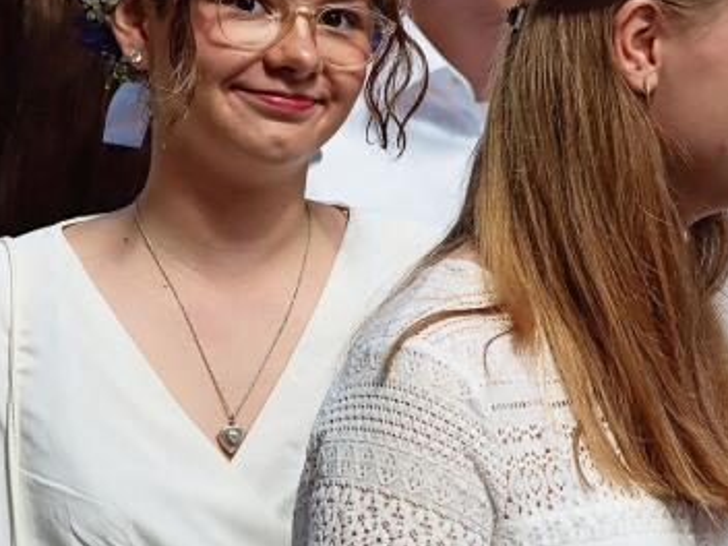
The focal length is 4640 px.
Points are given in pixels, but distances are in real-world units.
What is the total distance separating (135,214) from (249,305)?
203 mm

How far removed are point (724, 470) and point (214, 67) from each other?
108 centimetres

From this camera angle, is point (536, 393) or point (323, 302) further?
point (323, 302)

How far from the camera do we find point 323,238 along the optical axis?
19.9ft

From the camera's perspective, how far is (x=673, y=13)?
5196 millimetres

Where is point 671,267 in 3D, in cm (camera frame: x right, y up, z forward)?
(33, 1, 503)

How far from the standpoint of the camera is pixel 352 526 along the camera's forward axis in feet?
15.2

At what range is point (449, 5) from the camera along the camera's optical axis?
8254 mm

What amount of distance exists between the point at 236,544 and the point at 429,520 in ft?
2.98

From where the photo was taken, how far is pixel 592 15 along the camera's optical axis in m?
5.22

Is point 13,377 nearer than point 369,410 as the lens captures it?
No

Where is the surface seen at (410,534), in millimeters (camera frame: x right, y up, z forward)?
(46, -260, 4621)

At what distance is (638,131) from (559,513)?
0.53m

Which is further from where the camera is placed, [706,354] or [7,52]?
[7,52]

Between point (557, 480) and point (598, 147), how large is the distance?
0.46 meters

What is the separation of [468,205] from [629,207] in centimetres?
20

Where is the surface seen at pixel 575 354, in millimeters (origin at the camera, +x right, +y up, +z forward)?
(223, -86, 4878)

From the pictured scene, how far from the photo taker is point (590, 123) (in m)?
5.07

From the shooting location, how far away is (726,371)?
204 inches

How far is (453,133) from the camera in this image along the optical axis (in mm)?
8192

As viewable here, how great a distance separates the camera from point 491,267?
494cm
